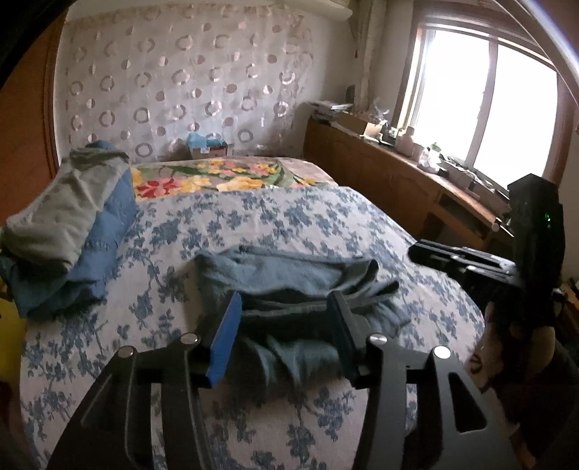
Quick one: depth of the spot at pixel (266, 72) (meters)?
1.58 metres.
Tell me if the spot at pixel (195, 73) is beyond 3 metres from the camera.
No.
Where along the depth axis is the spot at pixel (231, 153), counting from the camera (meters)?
1.96 metres.
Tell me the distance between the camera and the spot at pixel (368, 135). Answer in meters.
1.67 metres.
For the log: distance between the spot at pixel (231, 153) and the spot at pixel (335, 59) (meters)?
1.50 metres.
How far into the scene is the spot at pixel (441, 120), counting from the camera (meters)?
1.34 metres.
